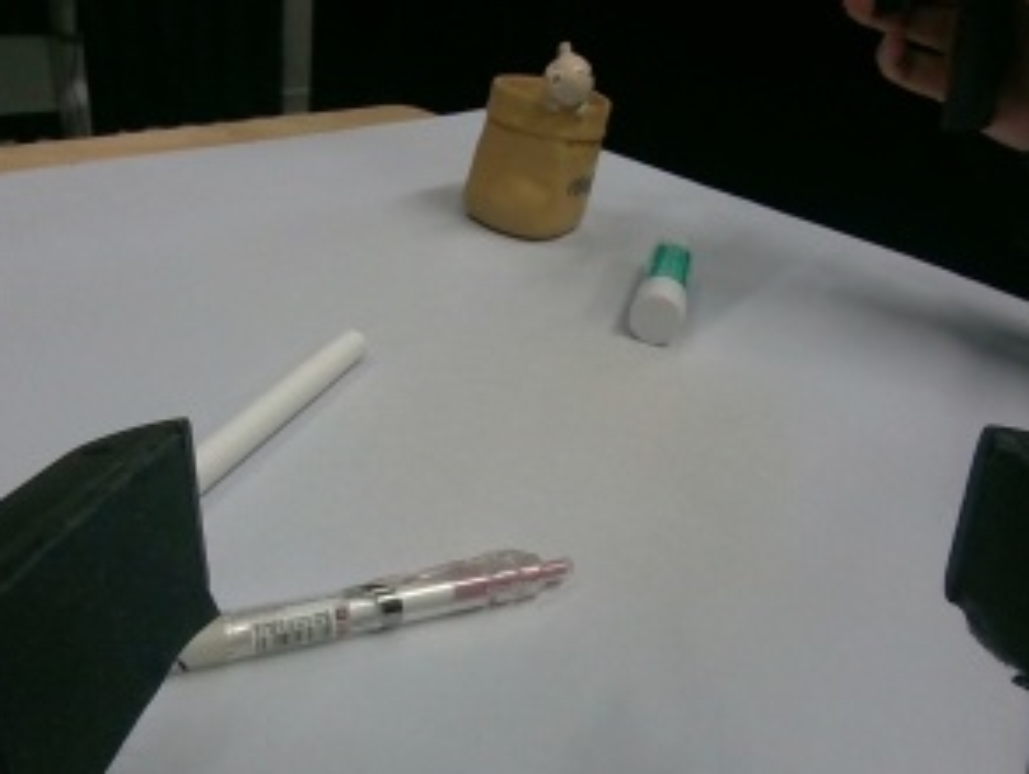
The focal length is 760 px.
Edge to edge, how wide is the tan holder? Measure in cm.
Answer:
I'd put it at 7.0 centimetres.
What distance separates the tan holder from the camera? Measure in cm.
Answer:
I'd estimate 43.4 centimetres.
